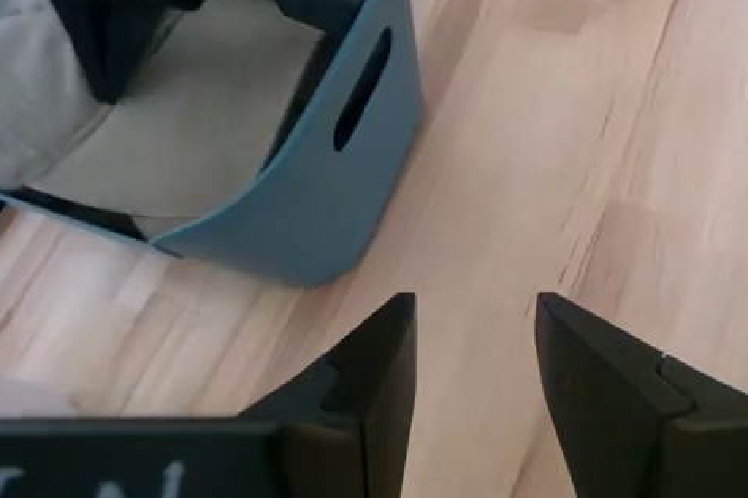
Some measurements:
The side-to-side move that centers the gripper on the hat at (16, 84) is 8 in to the left.
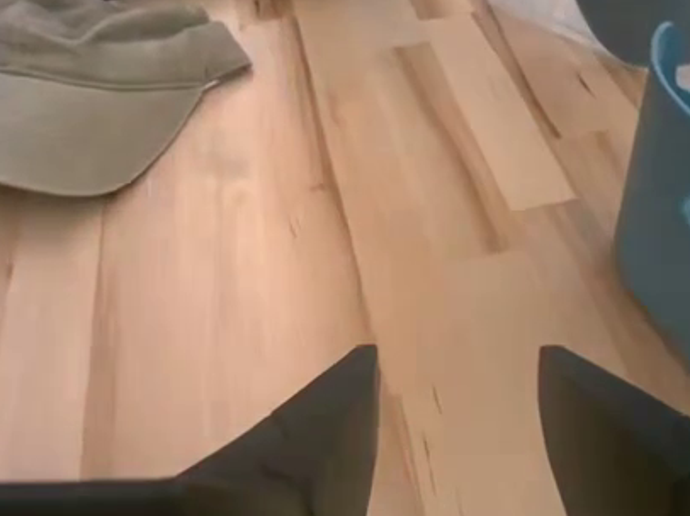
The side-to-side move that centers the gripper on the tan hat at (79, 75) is 8 in to the left.
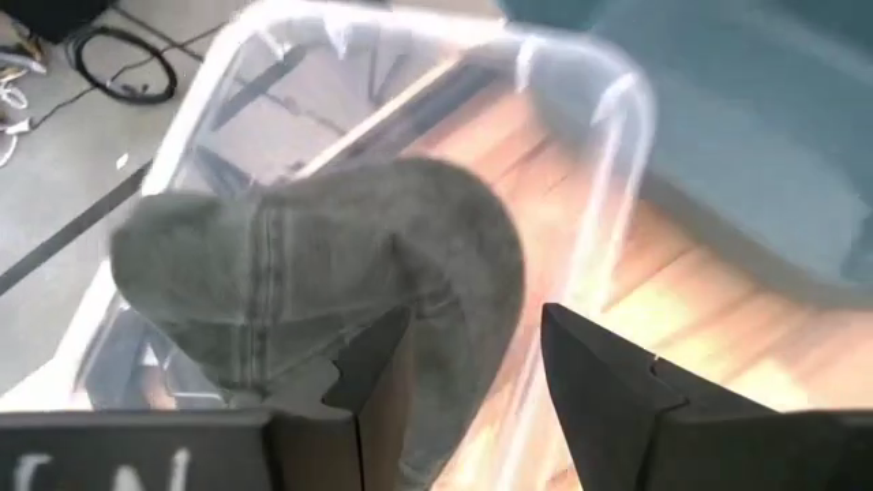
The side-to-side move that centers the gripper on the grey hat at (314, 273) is 2 in to the left.
